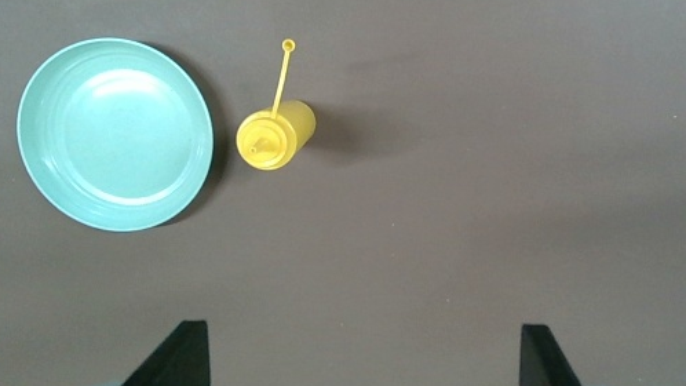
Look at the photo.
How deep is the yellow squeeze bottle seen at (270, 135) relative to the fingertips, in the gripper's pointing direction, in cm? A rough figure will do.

26 centimetres

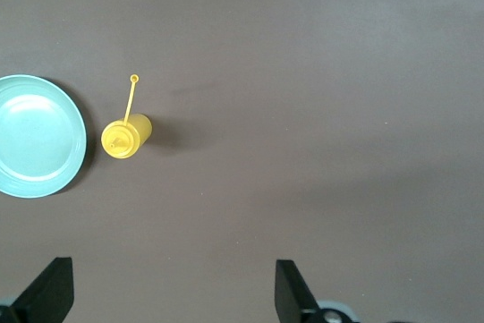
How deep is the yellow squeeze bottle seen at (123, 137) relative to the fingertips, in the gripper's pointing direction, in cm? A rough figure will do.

26 centimetres

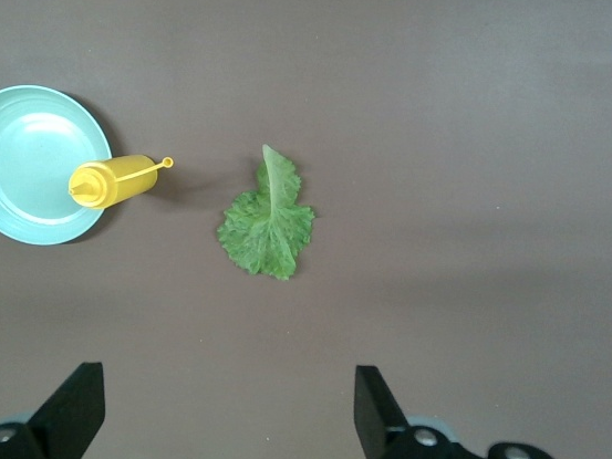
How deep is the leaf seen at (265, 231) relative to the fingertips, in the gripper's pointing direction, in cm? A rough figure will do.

39 centimetres

